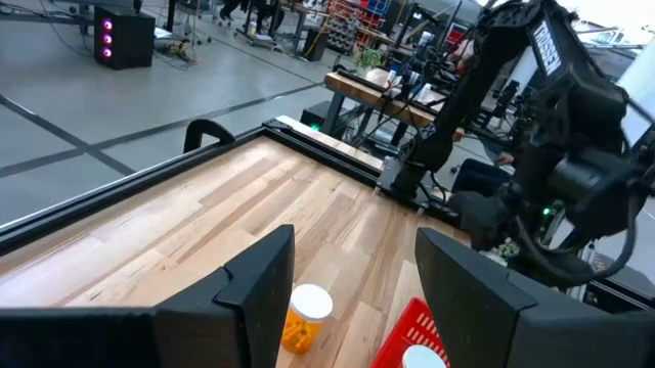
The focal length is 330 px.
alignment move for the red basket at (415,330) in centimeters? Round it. 8 cm to the right, then 22 cm down
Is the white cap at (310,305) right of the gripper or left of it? Left
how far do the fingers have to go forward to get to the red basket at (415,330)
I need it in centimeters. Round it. 19 cm
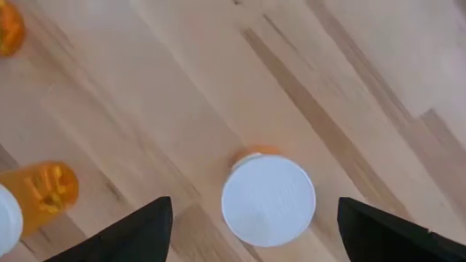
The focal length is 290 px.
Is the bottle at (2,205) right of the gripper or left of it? Left
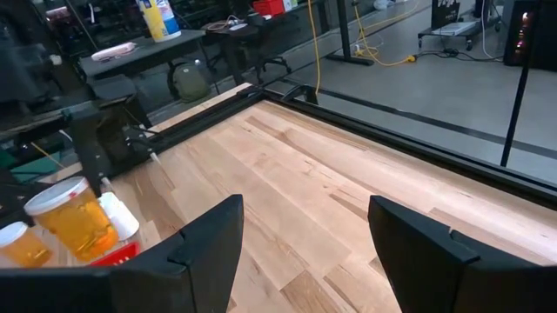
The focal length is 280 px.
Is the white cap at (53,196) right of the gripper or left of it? Left
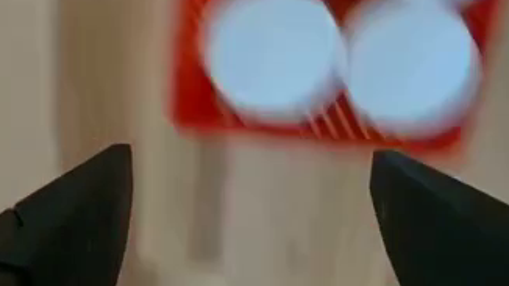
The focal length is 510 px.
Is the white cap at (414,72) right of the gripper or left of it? Right
